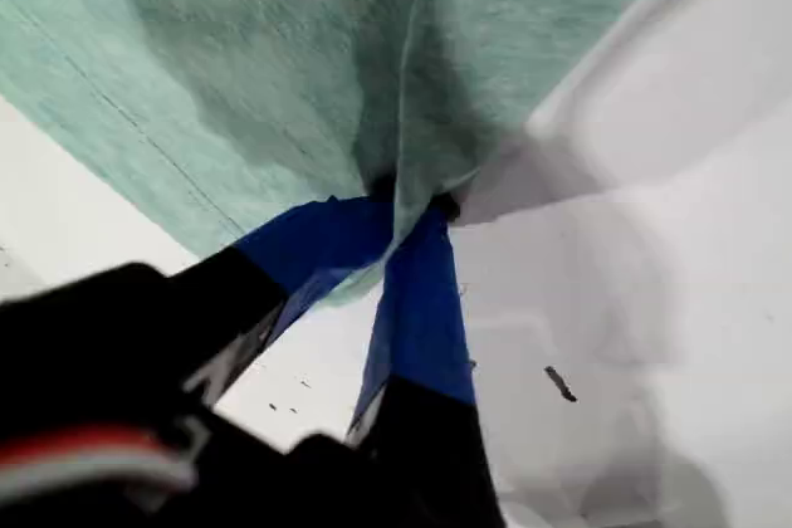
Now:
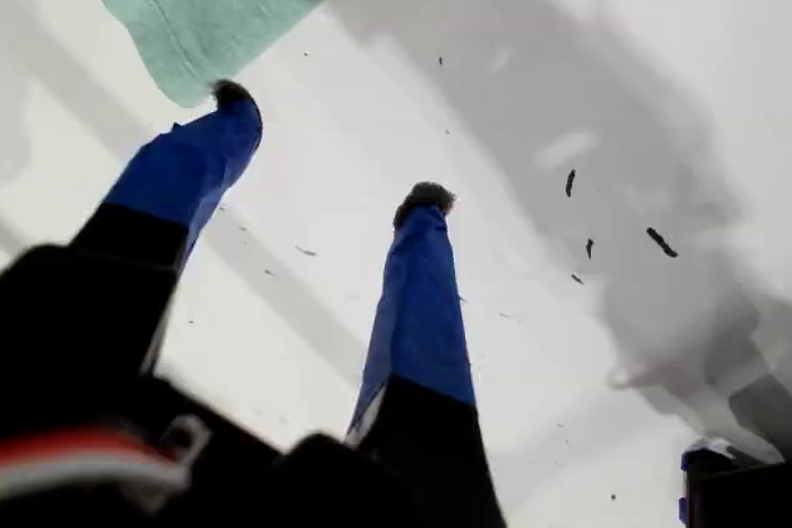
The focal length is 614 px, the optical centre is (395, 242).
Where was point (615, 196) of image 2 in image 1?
[512, 327]
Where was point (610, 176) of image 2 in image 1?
[510, 305]
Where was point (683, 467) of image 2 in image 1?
out of view
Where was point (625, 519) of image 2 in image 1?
out of view
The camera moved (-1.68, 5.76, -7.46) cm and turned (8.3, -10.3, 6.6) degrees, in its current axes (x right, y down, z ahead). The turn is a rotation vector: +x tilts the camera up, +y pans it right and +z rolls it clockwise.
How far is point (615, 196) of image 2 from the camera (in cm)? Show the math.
Same point in image 1: (512, 327)
Lens distortion: small
With the camera's turn undone = (512, 327) rotated by (-8.3, 10.3, -6.6) degrees = (653, 405)
Parallax in y = 405 - 196 = 209 px
Pixels from centre = 405 - 242 = 163 px
Depth = (focal length · move down - pixels from centre · move ahead) / parallax = (614 · 5.76 - 163 · (-7.46)) / 209 = (3536.64 - (-1215.98)) / 209 = 4752.62 / 209 = 22.7 cm
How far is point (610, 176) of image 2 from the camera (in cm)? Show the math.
Same point in image 1: (510, 305)
Lens distortion: small
With the camera's turn undone = (510, 305) rotated by (-8.3, 10.3, -6.6) degrees = (647, 381)
Parallax in y = 381 - 176 = 205 px
Pixels from centre = 381 - 242 = 139 px
Depth = (focal length · move down - pixels from centre · move ahead) / parallax = (614 · 5.76 - 139 · (-7.46)) / 205 = (3536.64 - (-1036.94)) / 205 = 4573.58 / 205 = 22.3 cm
